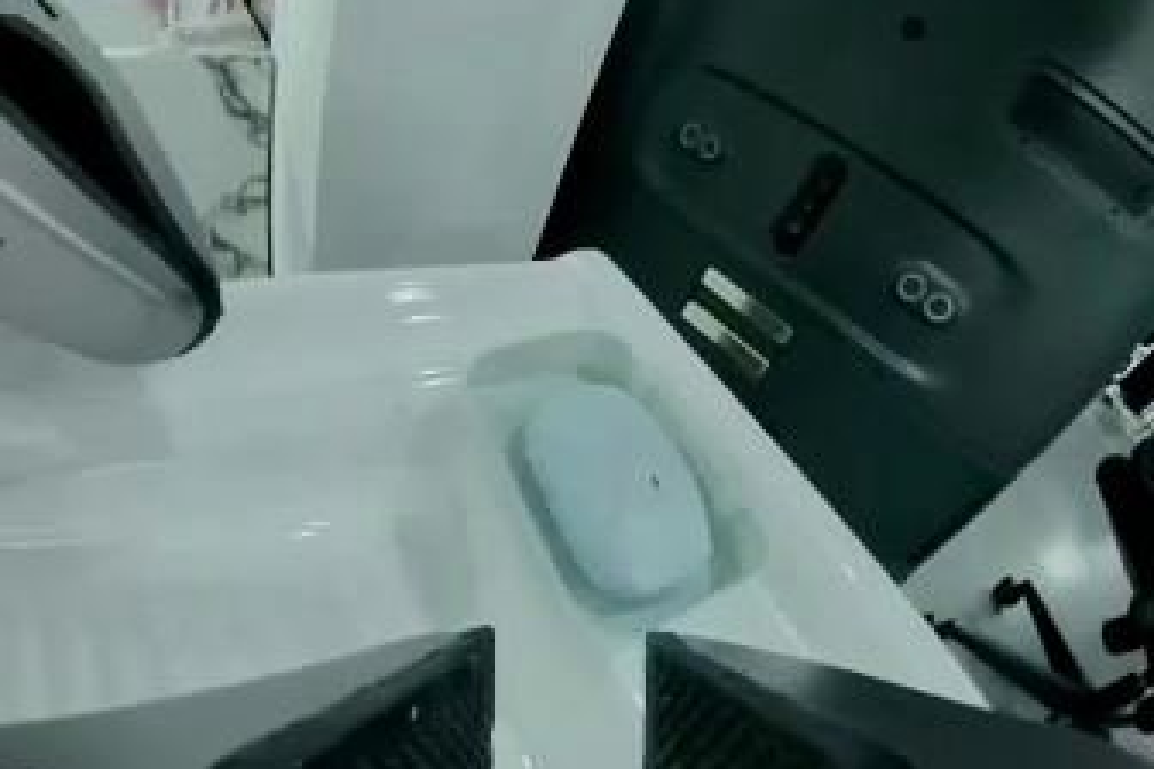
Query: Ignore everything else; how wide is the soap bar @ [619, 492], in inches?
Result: The soap bar @ [619, 492]: about 2.2 in.
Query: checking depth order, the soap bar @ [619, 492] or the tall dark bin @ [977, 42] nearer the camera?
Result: Going with the soap bar.
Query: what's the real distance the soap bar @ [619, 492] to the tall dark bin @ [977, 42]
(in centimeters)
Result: I get 38.3 cm.
